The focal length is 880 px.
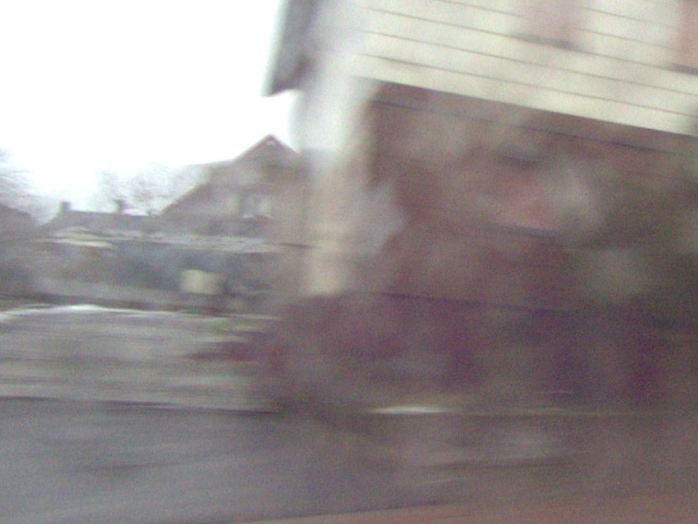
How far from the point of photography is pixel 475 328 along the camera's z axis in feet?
34.7

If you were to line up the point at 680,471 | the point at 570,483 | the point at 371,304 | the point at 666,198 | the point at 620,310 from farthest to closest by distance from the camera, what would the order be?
the point at 371,304, the point at 666,198, the point at 620,310, the point at 680,471, the point at 570,483

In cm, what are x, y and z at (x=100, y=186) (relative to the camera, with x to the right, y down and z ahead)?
(-828, -239, 3172)

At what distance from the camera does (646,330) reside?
11.0 metres

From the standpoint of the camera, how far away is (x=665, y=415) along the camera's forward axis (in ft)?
29.0

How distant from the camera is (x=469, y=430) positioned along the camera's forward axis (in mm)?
7944

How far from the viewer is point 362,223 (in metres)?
10.5

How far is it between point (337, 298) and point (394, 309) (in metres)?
0.68

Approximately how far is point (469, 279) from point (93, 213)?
2287cm

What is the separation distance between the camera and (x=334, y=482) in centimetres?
708

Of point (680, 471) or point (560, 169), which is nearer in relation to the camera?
point (680, 471)

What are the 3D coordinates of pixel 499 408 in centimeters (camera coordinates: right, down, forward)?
(145, 136, 829)

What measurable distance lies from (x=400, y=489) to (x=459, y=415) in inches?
45.2

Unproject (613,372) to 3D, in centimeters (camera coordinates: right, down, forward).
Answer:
(283, 112, 906)

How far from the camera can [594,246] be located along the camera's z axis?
9.42 metres

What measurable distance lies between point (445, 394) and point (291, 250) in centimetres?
709

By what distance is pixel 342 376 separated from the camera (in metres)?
9.12

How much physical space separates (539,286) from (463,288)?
98 cm

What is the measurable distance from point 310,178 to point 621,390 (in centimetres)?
622

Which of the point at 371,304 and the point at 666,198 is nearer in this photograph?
the point at 666,198

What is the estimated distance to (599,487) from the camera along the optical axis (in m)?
7.34

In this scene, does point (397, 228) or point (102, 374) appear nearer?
point (397, 228)

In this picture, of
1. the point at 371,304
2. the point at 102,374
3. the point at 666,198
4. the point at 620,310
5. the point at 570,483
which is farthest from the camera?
the point at 102,374
